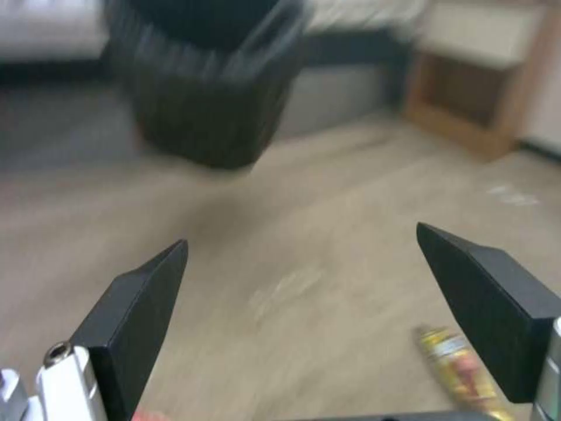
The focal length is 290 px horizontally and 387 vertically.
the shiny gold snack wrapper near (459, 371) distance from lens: 45.6 cm
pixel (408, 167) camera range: 99.7 cm
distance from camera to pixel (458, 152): 113.4 cm
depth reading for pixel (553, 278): 65.9 cm
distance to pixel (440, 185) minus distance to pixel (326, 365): 47.5 cm
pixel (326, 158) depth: 98.8 cm
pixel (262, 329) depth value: 48.9 cm
